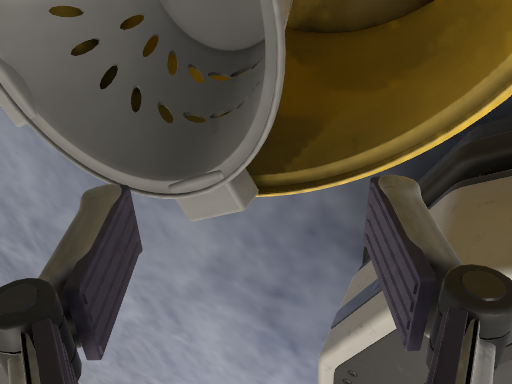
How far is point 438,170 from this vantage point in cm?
42.5

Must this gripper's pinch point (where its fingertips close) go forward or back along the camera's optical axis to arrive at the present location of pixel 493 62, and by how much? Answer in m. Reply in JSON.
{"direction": "forward", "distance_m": 0.075}

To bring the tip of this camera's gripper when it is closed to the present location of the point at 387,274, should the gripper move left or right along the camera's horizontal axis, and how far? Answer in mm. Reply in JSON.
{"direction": "right", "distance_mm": 36}

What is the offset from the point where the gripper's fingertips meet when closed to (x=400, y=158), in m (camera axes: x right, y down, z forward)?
(0.074, -0.028, 0.098)

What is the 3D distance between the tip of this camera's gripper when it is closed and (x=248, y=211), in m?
0.570

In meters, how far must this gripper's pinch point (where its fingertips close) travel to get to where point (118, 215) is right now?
0.037

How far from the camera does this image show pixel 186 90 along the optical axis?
35.5cm

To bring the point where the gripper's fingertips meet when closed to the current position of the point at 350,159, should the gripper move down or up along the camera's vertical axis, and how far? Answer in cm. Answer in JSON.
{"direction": "up", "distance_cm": 3.0}

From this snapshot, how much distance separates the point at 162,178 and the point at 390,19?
0.291 metres

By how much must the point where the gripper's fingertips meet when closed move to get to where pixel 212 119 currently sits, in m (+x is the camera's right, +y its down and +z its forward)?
(-0.029, -0.061, 0.185)

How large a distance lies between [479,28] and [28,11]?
28.5 centimetres

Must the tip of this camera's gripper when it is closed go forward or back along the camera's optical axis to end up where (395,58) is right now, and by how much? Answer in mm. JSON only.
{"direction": "forward", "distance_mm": 223}

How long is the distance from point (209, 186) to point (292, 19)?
0.292 meters

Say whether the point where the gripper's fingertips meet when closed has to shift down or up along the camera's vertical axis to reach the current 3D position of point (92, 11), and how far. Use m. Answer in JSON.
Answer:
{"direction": "up", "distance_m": 0.144}

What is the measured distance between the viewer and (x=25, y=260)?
3.867 feet

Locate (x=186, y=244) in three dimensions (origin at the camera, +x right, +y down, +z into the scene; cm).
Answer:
(-12.3, 9.3, 82.7)

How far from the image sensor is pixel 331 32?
1.599 ft

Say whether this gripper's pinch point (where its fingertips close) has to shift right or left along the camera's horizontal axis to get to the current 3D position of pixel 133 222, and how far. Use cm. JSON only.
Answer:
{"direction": "left", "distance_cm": 3.5}

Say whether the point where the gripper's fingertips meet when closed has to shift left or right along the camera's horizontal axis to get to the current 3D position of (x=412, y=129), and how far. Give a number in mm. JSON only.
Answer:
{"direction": "right", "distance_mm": 81}

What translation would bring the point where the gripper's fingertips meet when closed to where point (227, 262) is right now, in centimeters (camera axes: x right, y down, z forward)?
(-4.8, 11.0, 66.7)
